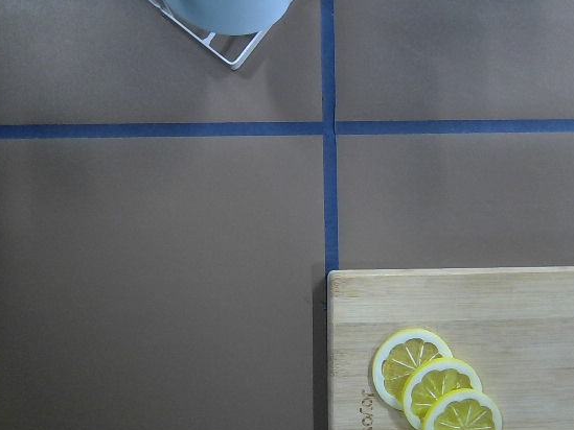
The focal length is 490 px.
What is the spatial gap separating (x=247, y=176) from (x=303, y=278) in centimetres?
8.5

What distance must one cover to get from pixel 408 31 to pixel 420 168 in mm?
102

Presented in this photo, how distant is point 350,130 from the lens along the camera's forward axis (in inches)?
14.07

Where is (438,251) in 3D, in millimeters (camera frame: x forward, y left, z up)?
(359, -113, -27)

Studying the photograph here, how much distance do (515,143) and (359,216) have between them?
5.16 inches

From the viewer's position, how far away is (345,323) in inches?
13.54

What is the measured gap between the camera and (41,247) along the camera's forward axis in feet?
1.161

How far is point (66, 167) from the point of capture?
1.161 feet

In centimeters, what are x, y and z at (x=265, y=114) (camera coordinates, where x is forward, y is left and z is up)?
(35.6, 1.6, 7.4)

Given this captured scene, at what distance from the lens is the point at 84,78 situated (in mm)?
353

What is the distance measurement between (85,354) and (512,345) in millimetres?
308

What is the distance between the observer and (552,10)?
359 millimetres

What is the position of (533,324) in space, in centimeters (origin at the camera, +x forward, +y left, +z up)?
(34.6, -17.9, -7.9)

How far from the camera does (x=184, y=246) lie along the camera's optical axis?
356mm

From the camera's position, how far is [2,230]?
353 mm

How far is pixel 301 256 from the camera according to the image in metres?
0.357

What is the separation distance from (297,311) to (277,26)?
21.0cm

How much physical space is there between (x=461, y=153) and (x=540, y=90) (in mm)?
78
